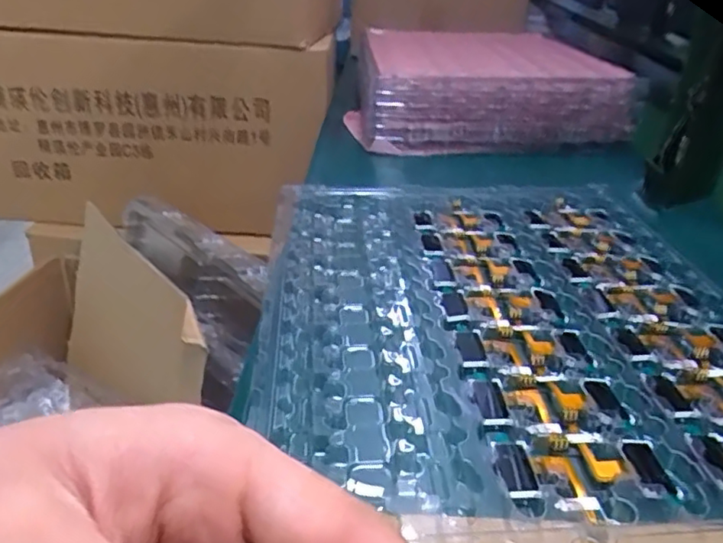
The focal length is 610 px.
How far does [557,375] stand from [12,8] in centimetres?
81.0

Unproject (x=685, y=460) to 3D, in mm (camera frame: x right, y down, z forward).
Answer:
(146, 85, 272)

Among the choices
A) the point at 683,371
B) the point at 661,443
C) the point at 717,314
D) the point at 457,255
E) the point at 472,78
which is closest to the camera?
the point at 661,443

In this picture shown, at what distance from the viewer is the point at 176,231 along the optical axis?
2.350 feet

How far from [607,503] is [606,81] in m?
0.561

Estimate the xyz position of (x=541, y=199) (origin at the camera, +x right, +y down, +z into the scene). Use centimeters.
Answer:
(16.3, -6.5, 54.8)

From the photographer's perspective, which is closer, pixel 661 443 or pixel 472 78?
pixel 661 443

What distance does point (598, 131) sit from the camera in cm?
70.7

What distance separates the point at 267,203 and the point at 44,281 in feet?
1.091

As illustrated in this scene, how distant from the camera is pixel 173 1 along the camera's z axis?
757 millimetres

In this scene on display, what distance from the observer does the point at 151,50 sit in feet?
2.897

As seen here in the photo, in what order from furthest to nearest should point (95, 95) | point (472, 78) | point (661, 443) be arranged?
point (95, 95)
point (472, 78)
point (661, 443)

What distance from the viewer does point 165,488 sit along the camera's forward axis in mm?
118

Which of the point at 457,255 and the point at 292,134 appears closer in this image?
the point at 457,255

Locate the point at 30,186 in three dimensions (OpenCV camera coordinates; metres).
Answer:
(-0.465, -0.119, 0.848)

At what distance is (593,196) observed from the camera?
564mm

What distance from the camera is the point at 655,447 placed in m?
0.284

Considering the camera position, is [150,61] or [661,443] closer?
[661,443]

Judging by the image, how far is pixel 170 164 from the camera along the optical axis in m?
0.822

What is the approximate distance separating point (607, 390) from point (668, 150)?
28.9cm

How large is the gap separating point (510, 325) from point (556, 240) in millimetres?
142

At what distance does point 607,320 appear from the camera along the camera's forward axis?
381 mm

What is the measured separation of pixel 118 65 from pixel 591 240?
0.722 m
